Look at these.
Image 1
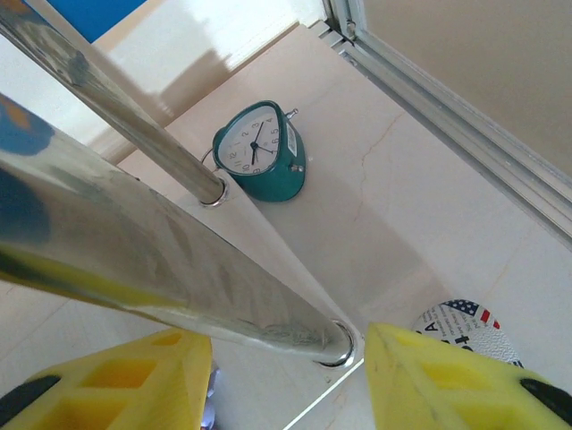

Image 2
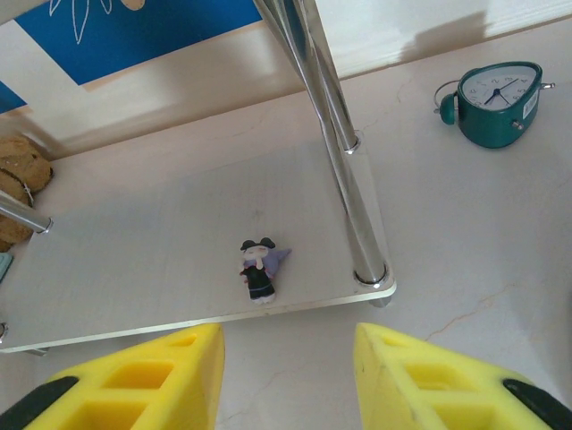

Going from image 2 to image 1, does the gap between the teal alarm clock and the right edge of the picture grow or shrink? grow
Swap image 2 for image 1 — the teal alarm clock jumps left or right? left
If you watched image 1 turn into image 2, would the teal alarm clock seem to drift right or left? right
